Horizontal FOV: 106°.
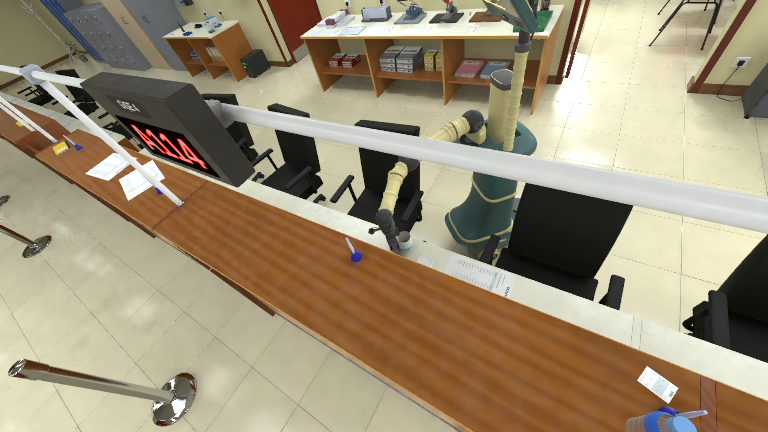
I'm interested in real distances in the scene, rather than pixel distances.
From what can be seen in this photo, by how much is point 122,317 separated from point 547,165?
347.6cm

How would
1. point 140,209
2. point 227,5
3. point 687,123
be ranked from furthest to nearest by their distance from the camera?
point 227,5 > point 687,123 > point 140,209

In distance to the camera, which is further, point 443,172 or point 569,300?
point 443,172

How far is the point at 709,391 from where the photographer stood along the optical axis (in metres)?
0.630

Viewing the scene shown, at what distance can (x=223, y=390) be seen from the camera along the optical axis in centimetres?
197.6

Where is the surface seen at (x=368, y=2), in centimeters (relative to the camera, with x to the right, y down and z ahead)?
(-20.2, -277.8, 377.9)

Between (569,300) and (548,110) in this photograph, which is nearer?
(569,300)

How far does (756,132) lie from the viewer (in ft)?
7.848

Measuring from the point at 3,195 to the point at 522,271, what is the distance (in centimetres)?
733.7

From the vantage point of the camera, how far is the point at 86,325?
257.4 cm

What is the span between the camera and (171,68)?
681.0cm

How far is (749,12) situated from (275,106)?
3.817 m

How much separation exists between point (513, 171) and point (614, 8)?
5.946 m

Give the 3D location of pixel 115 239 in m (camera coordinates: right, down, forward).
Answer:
(-3.013, 0.264, 3.259)

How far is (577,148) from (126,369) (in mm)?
4197

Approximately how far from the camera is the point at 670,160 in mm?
2394

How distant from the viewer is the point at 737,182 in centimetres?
215.2

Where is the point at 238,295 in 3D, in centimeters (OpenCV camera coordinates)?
(-122.2, 66.8, 243.9)

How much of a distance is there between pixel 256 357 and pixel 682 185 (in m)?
2.410

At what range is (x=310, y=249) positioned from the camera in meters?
1.107

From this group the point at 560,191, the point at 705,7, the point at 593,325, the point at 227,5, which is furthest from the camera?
the point at 227,5

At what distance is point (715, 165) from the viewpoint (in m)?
2.279

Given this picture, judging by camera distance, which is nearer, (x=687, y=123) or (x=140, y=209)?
(x=140, y=209)
